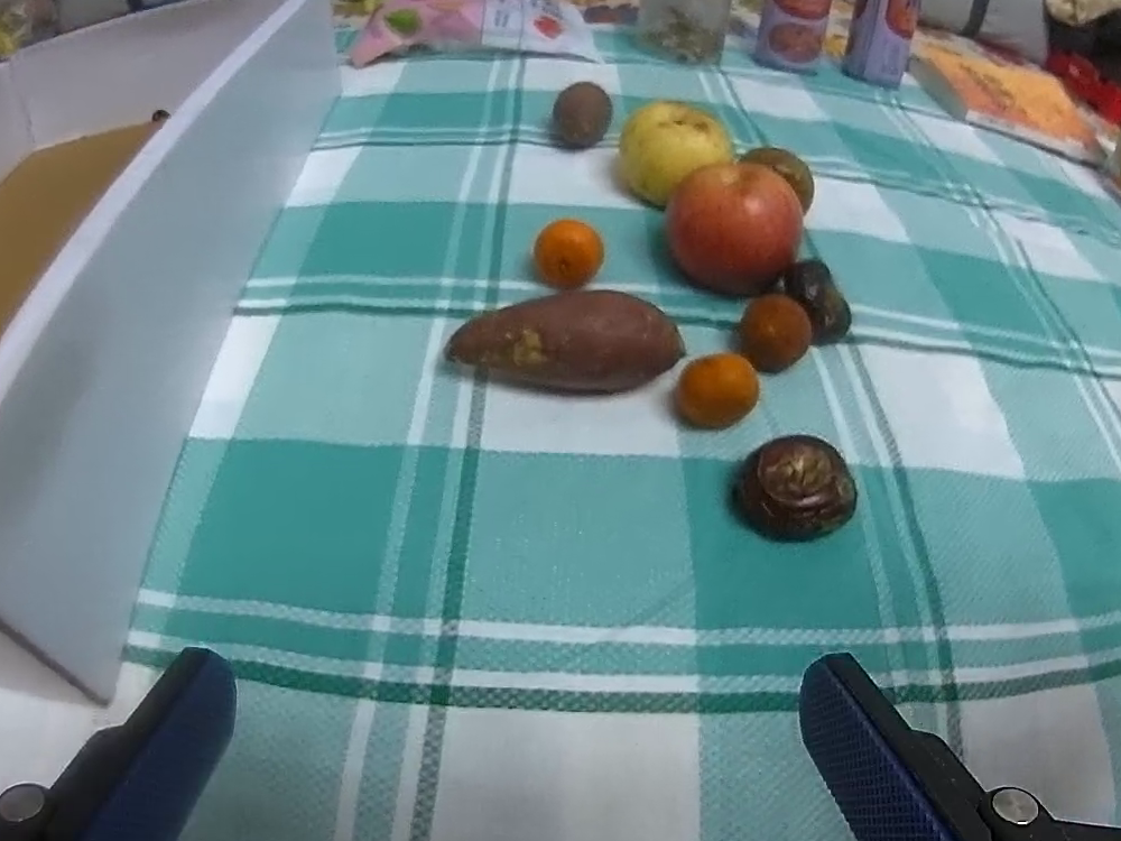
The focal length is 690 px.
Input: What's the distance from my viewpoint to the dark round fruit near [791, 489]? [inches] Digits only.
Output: 8.8
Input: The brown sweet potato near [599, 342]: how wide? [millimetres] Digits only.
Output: 39
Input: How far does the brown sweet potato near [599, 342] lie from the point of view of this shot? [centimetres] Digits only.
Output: 25.6
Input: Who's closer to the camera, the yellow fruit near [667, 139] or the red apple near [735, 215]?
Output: red apple
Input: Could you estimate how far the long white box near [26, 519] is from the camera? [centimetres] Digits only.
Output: 15.6
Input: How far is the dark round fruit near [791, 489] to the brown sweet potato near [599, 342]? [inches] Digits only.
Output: 3.5
